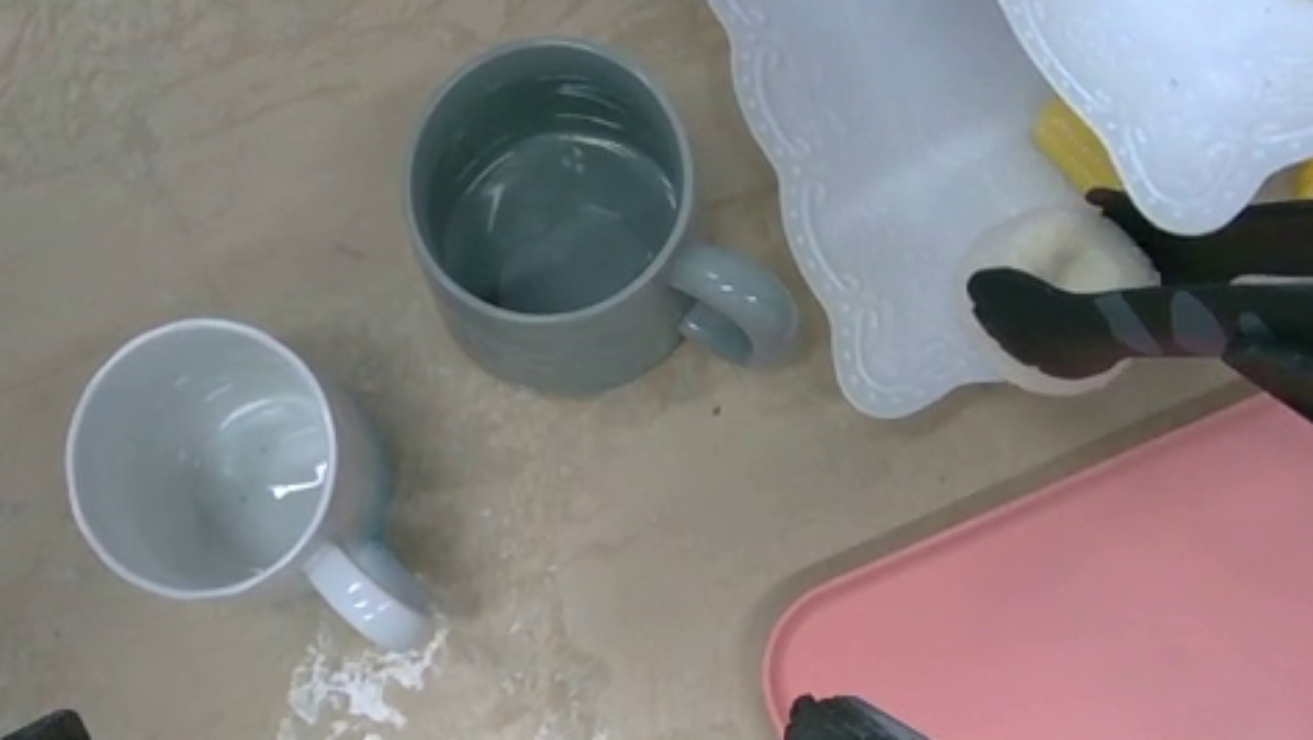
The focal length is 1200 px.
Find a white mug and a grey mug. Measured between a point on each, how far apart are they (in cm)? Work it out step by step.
White mug: pixel (228, 469), depth ≈ 44.8 cm
Grey mug: pixel (594, 139), depth ≈ 40.8 cm
Offset in the image plane ≈ 17.5 cm
Depth offset = 44.8 − 40.8 = 4.0 cm
Distance = √(offset in the image plane² + depth offset²) = √(17.5² + 4.0²) = 18.0 cm
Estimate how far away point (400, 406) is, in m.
0.45
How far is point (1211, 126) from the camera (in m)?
0.28
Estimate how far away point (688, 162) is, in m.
0.35
